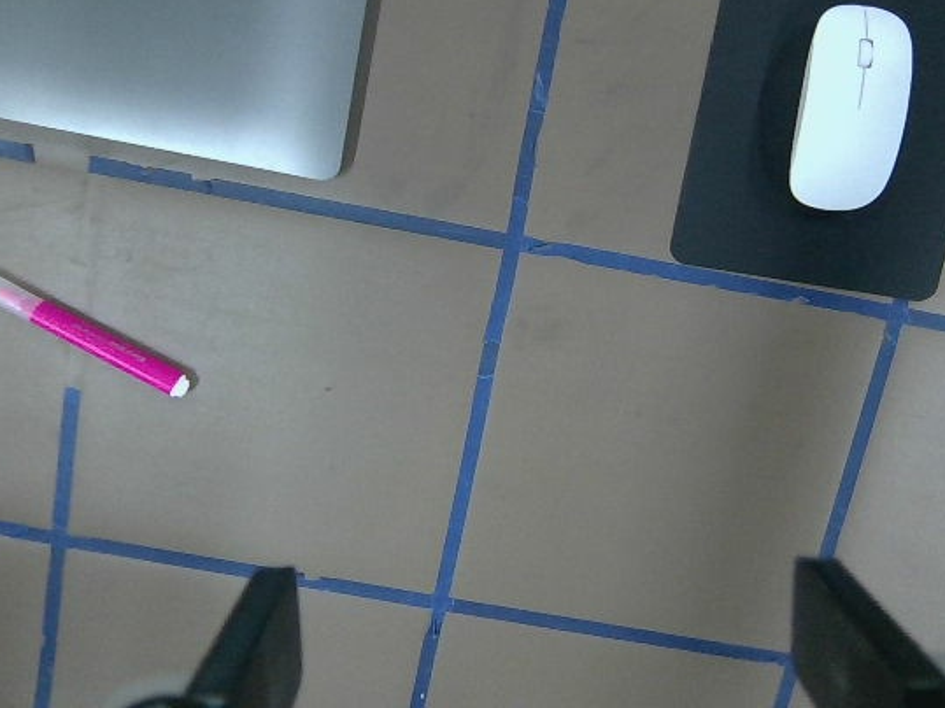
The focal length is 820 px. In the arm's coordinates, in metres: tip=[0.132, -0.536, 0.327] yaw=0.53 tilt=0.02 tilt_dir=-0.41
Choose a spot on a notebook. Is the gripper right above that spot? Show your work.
Notebook: at (170, 7)
Spot straight below the gripper: (494, 312)
Error right in the image ≈ -0.174 m
Error up in the image ≈ 0.177 m
Image right, in the arm's axes = (cos(yaw), sin(yaw)) = (cos(0.53), sin(0.53)) = (0.863, 0.506)
Image up, in the arm's axes = (-sin(yaw), cos(yaw)) = (-0.506, 0.863)
Move = error right * image right + error up * image up = -0.174 * (0.863, 0.506) + 0.177 * (-0.506, 0.863) = (-0.240, 0.065) m
New position = tip + move = (0.132, -0.536) + (-0.240, 0.065) = (-0.108, -0.471) m
Distance to move = sqrt((-0.240)^2 + 0.065^2) = 0.249 m
Lined up (within 0.02 m)? 0.249 >= 0.02, so no
